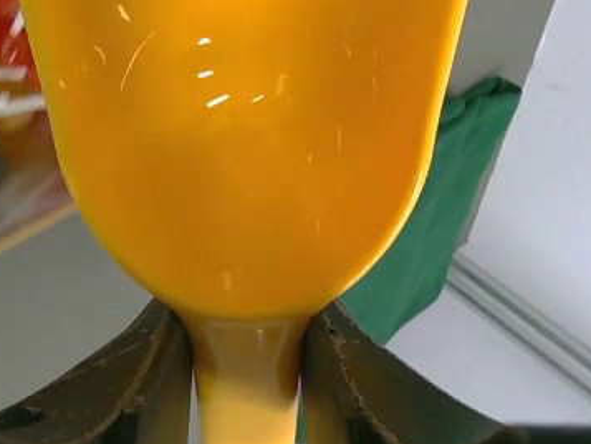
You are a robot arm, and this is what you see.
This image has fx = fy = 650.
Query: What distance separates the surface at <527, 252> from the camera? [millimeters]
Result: 650mm
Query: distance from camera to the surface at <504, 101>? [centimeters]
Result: 46.0cm
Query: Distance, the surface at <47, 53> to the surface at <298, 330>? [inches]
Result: 2.5in
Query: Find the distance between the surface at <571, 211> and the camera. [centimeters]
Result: 58.1cm
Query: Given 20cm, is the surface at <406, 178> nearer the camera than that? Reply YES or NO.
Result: YES
